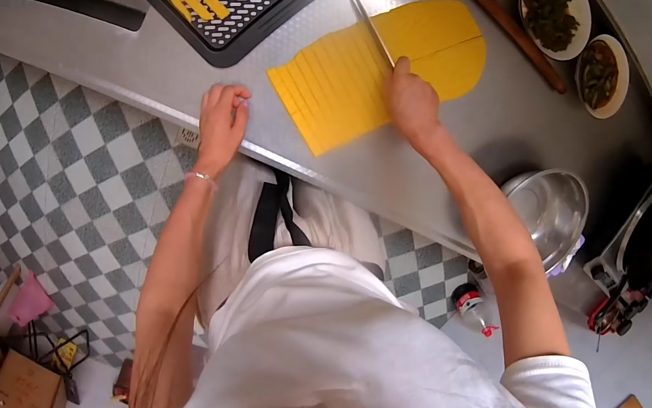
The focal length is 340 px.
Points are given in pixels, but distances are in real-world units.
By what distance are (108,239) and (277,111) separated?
1387 mm

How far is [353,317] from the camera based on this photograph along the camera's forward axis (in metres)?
0.27

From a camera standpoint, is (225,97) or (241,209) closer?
(225,97)

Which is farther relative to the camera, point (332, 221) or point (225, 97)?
point (332, 221)

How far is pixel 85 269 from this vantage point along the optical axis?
1.47m

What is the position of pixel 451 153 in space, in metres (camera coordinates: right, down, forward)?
(0.150, -0.062, 0.385)

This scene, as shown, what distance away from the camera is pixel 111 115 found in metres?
1.13

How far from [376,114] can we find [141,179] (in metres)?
1.14

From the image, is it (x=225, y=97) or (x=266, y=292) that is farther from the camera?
(x=225, y=97)

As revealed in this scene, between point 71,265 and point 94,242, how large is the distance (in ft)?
1.00

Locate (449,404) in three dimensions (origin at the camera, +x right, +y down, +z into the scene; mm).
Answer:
(81, 134, 187)

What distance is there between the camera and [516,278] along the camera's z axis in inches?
12.04

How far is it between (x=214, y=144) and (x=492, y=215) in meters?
0.36

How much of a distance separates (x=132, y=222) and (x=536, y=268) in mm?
1546

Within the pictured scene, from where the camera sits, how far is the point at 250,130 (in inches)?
20.00

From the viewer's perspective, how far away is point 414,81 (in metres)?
0.42

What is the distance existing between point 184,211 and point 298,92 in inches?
9.19

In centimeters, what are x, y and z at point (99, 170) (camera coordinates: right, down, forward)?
(-98.7, -16.2, 123.2)

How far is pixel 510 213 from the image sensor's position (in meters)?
0.34

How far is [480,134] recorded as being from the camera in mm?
581

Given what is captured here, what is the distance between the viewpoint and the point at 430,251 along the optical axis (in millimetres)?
1638

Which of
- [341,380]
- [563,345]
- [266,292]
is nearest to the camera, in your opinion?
[341,380]

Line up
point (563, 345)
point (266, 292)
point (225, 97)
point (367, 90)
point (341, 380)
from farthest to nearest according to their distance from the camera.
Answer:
1. point (367, 90)
2. point (225, 97)
3. point (266, 292)
4. point (563, 345)
5. point (341, 380)
